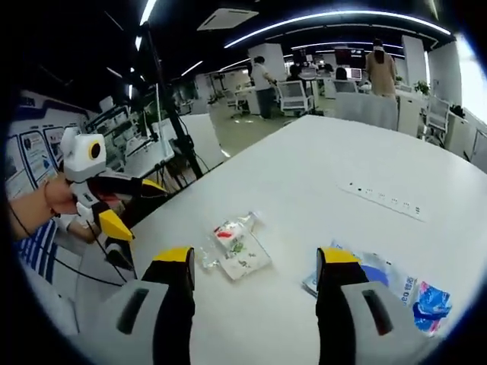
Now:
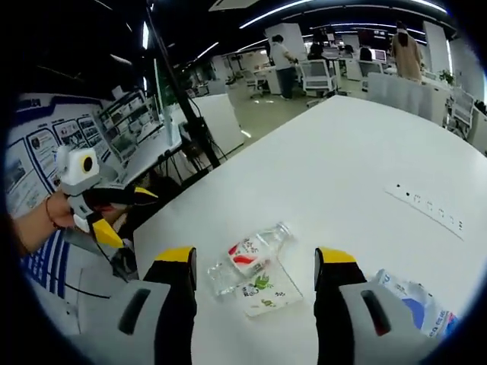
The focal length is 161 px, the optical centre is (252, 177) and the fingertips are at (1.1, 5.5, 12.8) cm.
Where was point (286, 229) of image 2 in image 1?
[257, 215]
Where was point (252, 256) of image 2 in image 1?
[231, 232]
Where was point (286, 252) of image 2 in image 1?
[258, 232]
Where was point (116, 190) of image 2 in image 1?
[122, 180]
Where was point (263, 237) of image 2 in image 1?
[240, 221]
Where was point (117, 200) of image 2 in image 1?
[122, 191]
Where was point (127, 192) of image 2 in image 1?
[133, 184]
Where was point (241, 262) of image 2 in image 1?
[223, 237]
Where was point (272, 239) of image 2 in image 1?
[246, 222]
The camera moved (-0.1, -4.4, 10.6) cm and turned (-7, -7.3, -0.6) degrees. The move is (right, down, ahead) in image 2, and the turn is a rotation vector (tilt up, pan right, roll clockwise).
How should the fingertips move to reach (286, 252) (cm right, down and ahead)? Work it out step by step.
Match in image 1: (258, 232)
Lens distortion: too large to triangulate
Estimated depth ≈ 25.5 cm
Right of the camera ≈ 6.0 cm
Down from the camera ≈ 13.3 cm
From the fingertips = (right, down, depth) − fingertips = (6.0, 13.3, 25.5) − (1.1, 5.5, 12.8) = (4.9, 7.8, 12.7) cm
Between the fingers? no
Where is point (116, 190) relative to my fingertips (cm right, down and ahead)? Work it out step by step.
Match in image 1: (122, 180)
Lens distortion: too large to triangulate
Estimated depth ≈ 20.4 cm
Right of the camera ≈ -23.7 cm
Down from the camera ≈ 2.3 cm
From the fingertips = (right, down, depth) − fingertips = (-23.7, 2.3, 20.4) − (1.1, 5.5, 12.8) = (-24.8, -3.2, 7.6) cm
Between the fingers? no
